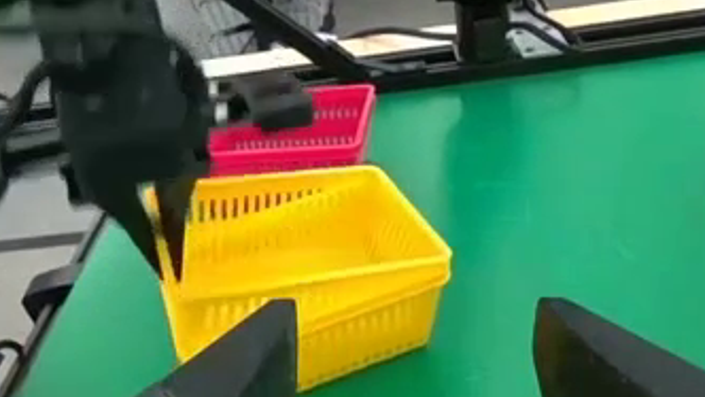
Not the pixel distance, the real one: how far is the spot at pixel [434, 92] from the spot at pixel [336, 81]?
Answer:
The distance separating the spot at pixel [434, 92] and the spot at pixel [336, 81] is roughly 0.104 m.
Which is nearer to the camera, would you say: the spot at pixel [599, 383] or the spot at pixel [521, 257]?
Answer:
Of the spot at pixel [599, 383] and the spot at pixel [521, 257], nearest the camera position is the spot at pixel [599, 383].
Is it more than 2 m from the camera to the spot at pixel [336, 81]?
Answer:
no
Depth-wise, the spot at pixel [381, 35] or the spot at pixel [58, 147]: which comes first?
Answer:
Out of the spot at pixel [381, 35] and the spot at pixel [58, 147], closest to the camera is the spot at pixel [58, 147].
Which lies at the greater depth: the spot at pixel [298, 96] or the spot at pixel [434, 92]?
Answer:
Between the spot at pixel [298, 96] and the spot at pixel [434, 92], the one lying at greater depth is the spot at pixel [434, 92].
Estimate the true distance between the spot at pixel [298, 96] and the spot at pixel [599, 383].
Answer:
In the real scene, the spot at pixel [298, 96] and the spot at pixel [599, 383] are separated by 0.280 m, point to point.
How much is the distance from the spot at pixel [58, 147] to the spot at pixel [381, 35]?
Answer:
Between the spot at pixel [58, 147] and the spot at pixel [381, 35], the distance is 0.569 m.
